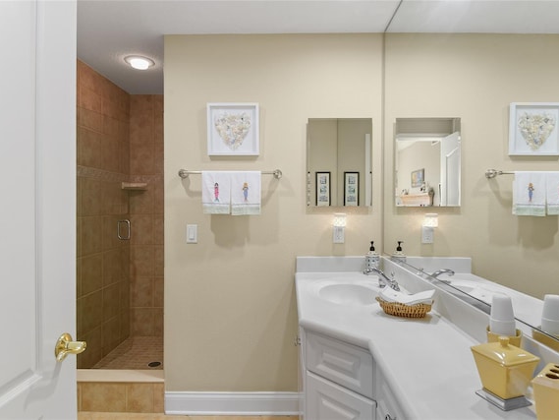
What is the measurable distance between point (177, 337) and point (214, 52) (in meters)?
1.83

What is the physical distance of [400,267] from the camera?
6.00 feet

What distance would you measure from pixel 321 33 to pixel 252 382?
2.26 meters

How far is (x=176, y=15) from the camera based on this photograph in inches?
76.0

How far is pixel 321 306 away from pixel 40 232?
1070 millimetres

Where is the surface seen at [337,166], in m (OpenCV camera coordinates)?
(0.37, -0.27, 2.12)

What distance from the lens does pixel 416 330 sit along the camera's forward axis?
3.93 feet

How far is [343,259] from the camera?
2.14 meters

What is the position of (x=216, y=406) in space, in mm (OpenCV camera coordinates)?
(-399, 1247, 2143)

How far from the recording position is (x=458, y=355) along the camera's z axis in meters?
1.01

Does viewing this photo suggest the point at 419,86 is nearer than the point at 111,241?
Yes

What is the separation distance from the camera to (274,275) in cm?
217

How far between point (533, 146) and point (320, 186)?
1.26 metres

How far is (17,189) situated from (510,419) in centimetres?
113

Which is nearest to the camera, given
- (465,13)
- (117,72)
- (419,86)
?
(465,13)

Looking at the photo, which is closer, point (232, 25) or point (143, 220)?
point (232, 25)

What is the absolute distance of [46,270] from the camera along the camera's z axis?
0.78 meters

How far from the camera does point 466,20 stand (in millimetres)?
1265

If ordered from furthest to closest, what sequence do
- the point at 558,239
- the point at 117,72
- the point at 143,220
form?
the point at 143,220 → the point at 117,72 → the point at 558,239

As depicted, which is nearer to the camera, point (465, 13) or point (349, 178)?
point (465, 13)

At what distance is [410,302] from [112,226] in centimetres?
254

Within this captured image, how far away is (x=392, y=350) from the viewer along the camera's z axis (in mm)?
1035

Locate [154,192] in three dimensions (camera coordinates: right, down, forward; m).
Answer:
(-1.18, -0.17, 3.21)
